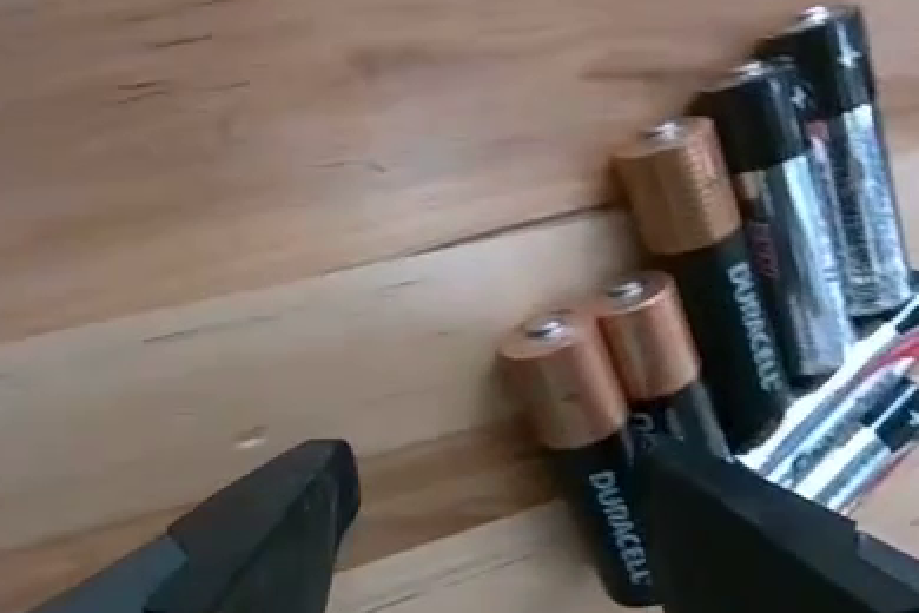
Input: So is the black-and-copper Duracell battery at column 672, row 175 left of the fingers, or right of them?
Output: Right.
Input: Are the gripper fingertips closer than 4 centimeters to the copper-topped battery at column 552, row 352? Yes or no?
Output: Yes.
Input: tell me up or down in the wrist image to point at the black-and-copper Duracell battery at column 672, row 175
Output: Up.
